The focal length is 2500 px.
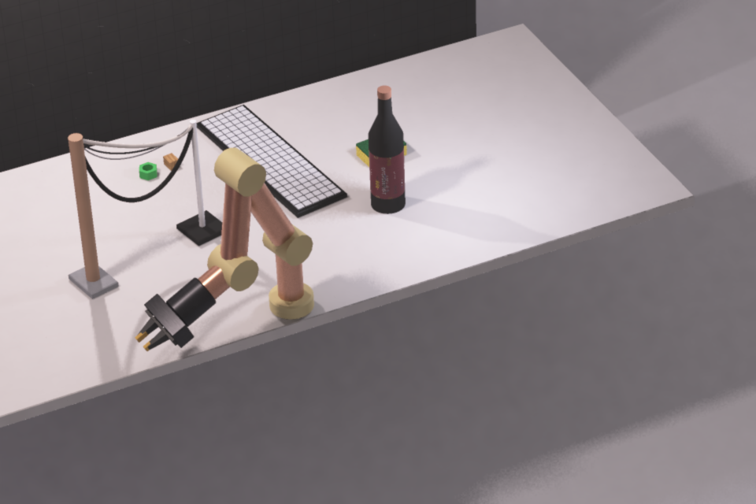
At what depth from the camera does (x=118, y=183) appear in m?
5.578

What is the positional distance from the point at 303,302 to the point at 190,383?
912 millimetres

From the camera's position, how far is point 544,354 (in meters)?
6.046

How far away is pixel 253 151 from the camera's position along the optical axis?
18.488 ft

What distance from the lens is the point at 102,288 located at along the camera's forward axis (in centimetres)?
525.3

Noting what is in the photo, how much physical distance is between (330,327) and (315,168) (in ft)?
2.253

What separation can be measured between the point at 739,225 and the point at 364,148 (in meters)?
1.283

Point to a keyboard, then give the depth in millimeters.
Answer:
[277, 158], 5608 millimeters

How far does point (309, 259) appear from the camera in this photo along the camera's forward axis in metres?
5.335

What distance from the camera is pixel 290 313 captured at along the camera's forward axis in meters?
5.161

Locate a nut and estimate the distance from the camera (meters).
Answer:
(148,171), 5.576 meters

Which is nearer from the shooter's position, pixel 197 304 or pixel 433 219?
pixel 197 304

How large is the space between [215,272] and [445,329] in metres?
1.277

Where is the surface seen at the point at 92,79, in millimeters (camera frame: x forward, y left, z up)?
(5933, 677, 408)

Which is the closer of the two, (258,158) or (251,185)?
(251,185)

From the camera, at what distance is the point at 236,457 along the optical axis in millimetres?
5785

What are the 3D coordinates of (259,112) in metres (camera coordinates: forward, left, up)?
(5.784, 0.274, 0.323)

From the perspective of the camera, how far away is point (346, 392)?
5957 millimetres

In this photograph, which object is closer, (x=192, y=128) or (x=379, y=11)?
(x=192, y=128)
